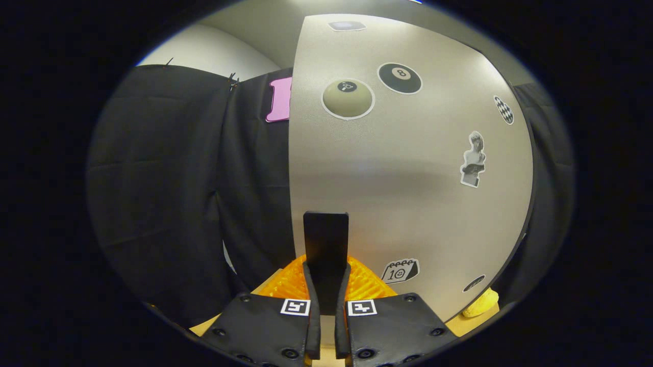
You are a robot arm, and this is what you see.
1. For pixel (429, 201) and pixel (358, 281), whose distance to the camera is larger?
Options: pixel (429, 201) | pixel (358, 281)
pixel (429, 201)
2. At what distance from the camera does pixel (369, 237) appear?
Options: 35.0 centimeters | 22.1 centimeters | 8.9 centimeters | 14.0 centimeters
14.0 centimeters
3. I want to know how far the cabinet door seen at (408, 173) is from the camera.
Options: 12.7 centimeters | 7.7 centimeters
12.7 centimeters
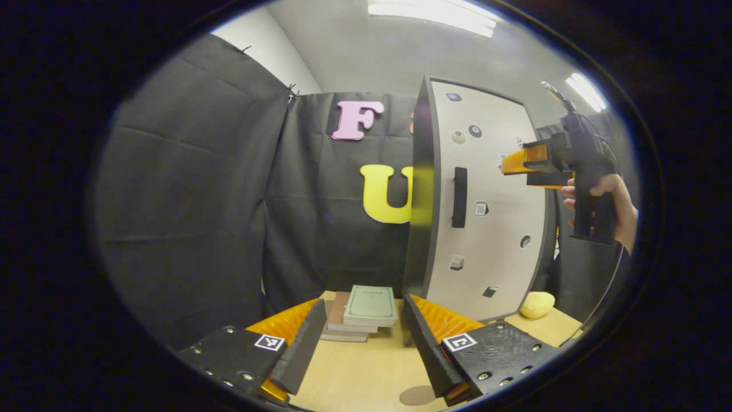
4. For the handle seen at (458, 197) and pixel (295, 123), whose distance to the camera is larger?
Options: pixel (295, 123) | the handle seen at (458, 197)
pixel (295, 123)
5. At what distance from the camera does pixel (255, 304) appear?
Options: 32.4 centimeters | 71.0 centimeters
71.0 centimeters
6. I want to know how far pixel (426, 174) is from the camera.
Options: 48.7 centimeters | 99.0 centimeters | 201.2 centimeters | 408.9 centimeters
48.7 centimeters
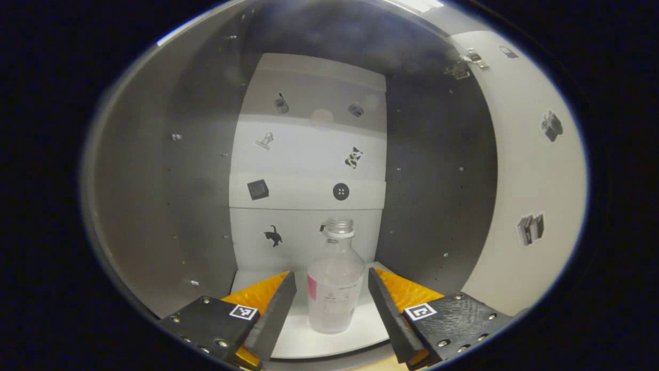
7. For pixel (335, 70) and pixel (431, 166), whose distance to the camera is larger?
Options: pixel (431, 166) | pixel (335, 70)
pixel (335, 70)
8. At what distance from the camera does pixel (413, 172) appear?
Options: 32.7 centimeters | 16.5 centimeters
32.7 centimeters
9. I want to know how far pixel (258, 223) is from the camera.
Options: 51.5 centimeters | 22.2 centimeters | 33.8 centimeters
33.8 centimeters
